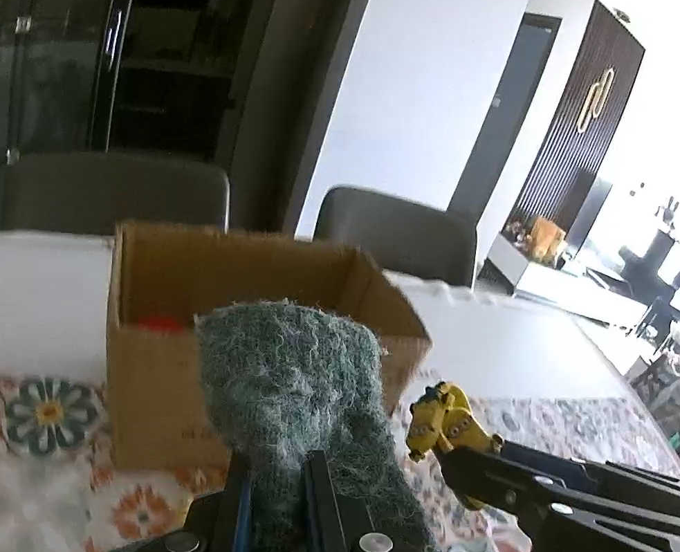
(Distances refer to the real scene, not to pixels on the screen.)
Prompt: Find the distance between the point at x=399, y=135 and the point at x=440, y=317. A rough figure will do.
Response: 1.0 meters.

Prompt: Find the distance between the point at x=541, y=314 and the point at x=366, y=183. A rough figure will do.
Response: 0.9 meters.

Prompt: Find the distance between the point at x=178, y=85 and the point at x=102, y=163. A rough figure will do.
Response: 2.7 meters.

